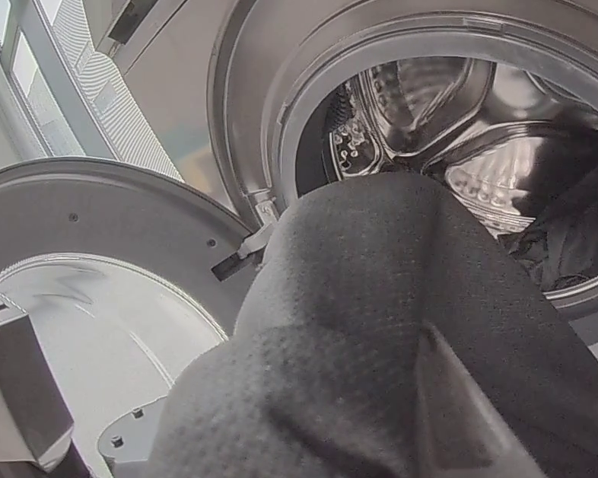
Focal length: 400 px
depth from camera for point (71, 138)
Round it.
252 centimetres.
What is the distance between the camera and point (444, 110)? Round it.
51 centimetres.
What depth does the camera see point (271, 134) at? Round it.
32 centimetres.
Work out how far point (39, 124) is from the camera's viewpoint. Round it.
322 centimetres.
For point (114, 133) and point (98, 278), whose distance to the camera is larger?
Point (114, 133).
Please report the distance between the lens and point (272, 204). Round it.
39 centimetres.
